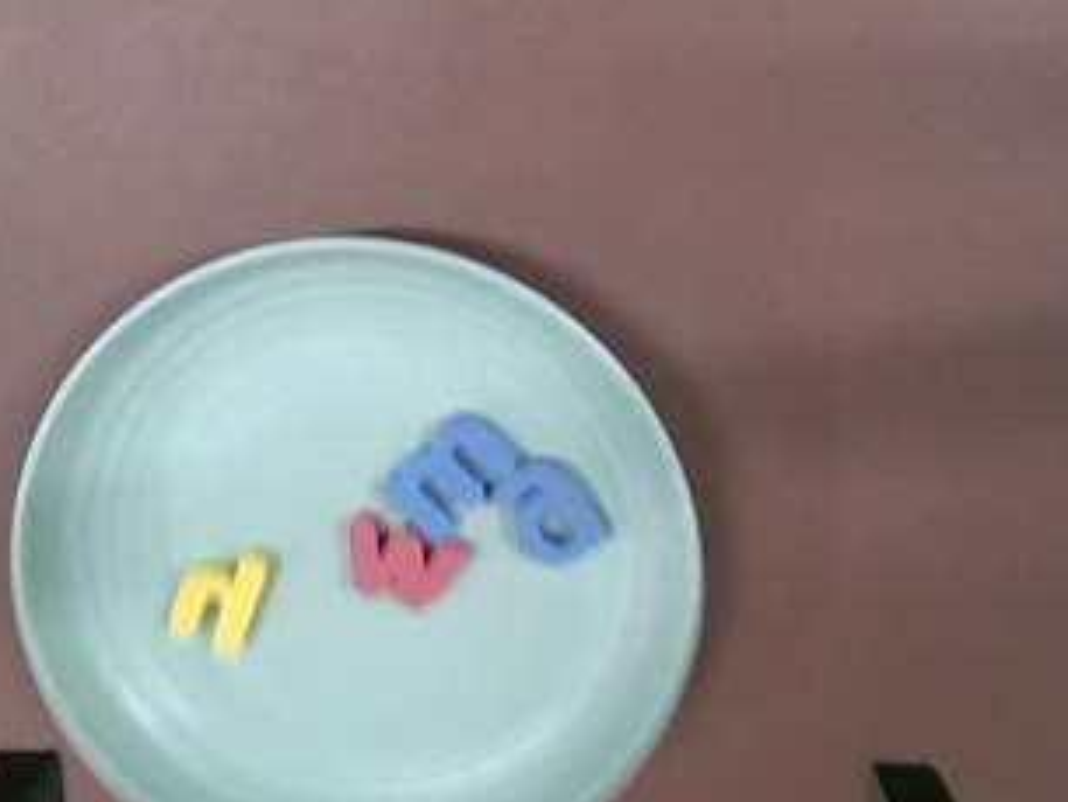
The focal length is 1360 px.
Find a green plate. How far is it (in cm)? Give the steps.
Location: (383, 747)
Edges: (15, 565), (698, 565)
Size in pixels = 698 − 15 = 683 px
Physical size ≈ 20.0 cm
Distance = focal length × physical size / size in pixels = 1360 × 20.0 / 683 = 39.8 cm
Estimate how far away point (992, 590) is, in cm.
42.3
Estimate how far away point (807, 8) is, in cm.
39.1
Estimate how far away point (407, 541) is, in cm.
41.0
